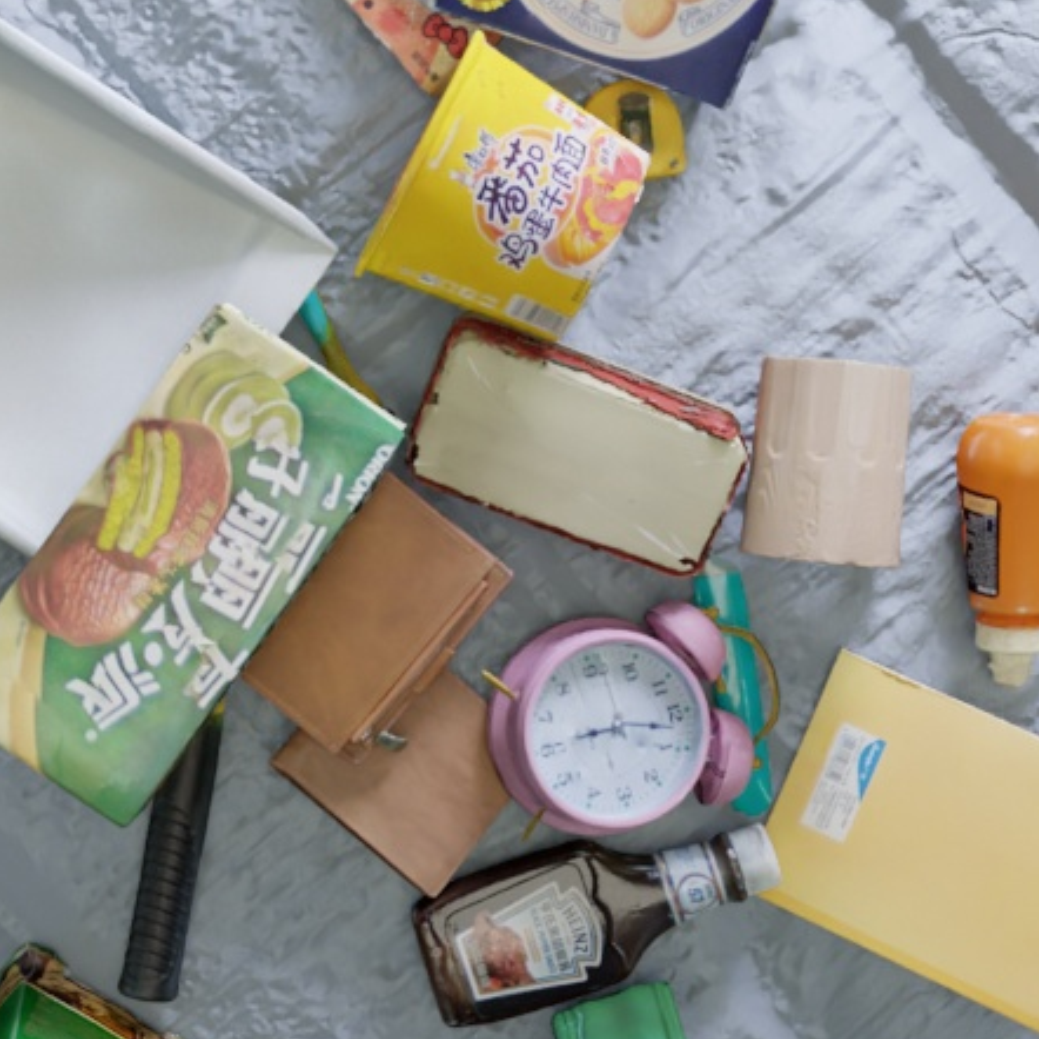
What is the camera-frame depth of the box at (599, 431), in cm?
112.2
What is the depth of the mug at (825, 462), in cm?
113.9
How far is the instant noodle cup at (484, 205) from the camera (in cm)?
109.3
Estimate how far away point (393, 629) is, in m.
1.089
